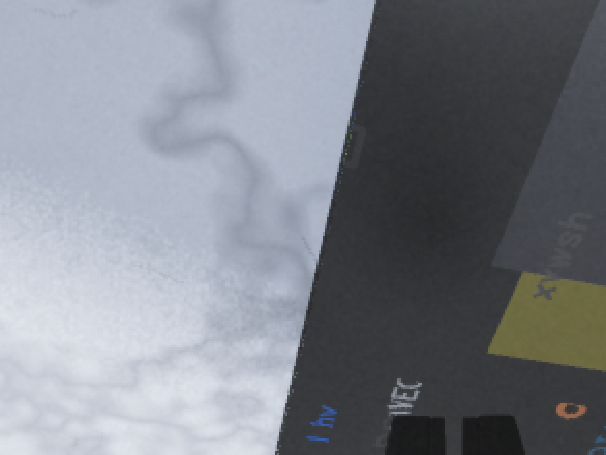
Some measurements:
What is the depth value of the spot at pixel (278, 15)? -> About 4.6in.
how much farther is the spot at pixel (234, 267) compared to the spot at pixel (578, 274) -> About 0.9in.
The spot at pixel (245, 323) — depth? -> About 6.2in.
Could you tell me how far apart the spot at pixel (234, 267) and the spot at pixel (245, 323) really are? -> About 0.6in.
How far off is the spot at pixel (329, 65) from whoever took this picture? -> About 4.7in.
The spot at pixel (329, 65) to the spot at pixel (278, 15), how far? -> About 0.4in.
